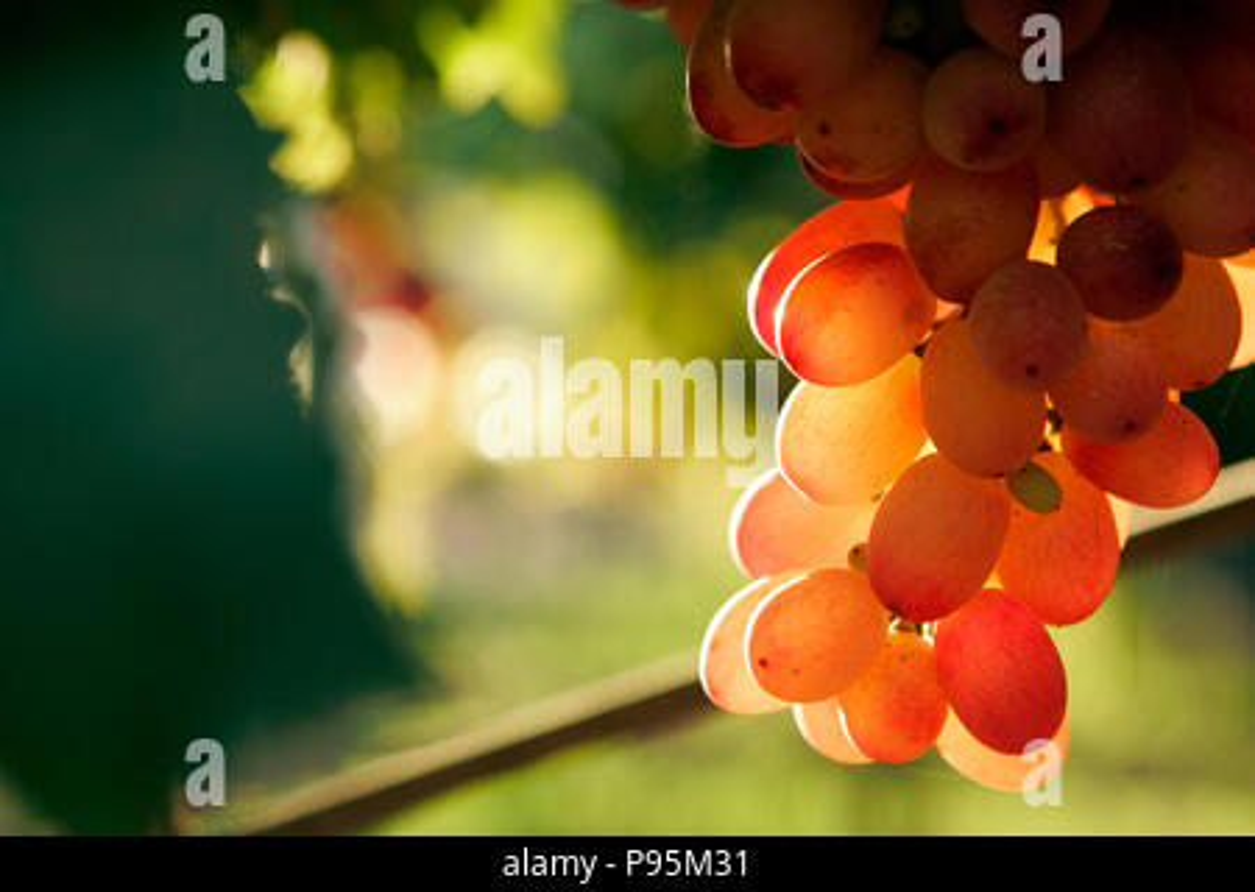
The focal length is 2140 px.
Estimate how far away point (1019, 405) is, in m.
0.29
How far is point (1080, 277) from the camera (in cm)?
28.2
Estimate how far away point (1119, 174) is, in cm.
27.6
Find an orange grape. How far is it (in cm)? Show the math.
Position in the image: (1061, 550)
Edge pixels: (1050, 623), (1072, 466)
Size in pixels = sqrt((1072 - 1050)**2 + (623 - 466)**2) = 159 px
Physical size ~ 2.2 cm
Depth = focal length * physical size / size in pixels = 2140 * 2.2 / 159 = 29.6 cm
